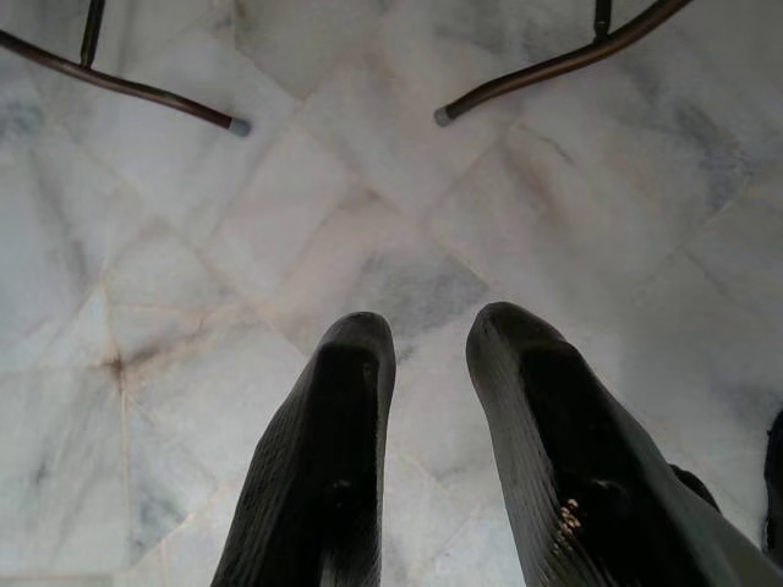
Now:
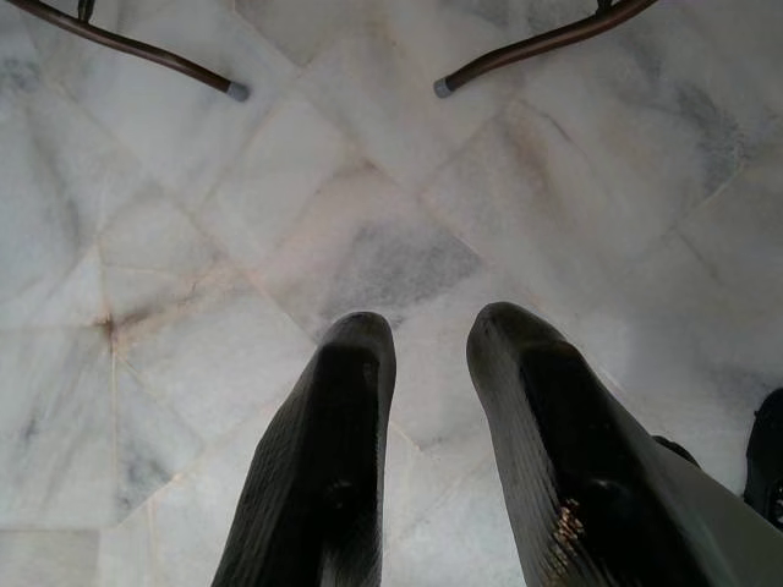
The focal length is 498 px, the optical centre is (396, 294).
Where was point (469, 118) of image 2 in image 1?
[470, 145]
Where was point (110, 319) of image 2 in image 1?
[119, 358]
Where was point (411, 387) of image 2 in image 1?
[425, 417]
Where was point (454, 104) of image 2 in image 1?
[455, 132]
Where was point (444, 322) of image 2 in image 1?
[455, 350]
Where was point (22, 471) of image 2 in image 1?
[33, 516]
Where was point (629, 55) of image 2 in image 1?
[626, 78]
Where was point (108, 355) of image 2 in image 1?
[117, 394]
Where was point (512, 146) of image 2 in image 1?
[514, 171]
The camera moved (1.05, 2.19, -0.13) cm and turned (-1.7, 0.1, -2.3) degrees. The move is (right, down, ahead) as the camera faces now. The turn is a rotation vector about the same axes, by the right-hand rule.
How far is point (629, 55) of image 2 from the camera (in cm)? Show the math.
In image 1: (626, 78)
Lens distortion: small
Corrected for the turn = (626, 78) rotated by (1.7, -0.1, 2.3) degrees = (637, 70)
Disparity in y = 70 - 55 = 15 px
Pixels from centre = 70 - 294 = -224 px
Depth = (focal length × move down - pixels from centre × move ahead) / disparity = (498 × 2.19 - (-224) × (-0.13)) / 15 = (1090.62 - 29.12) / 15 = 1061.5 / 15 = 70.8 cm
